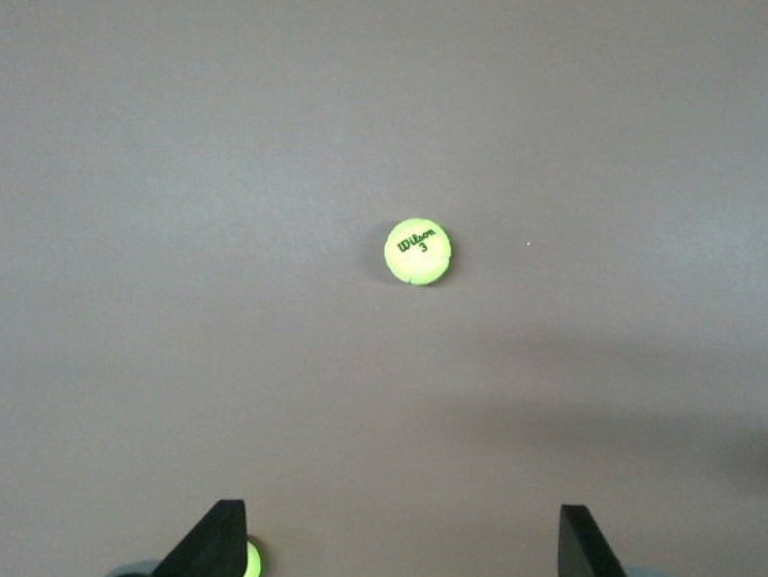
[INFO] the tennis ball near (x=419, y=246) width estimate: 67 millimetres
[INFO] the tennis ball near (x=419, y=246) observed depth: 529 millimetres
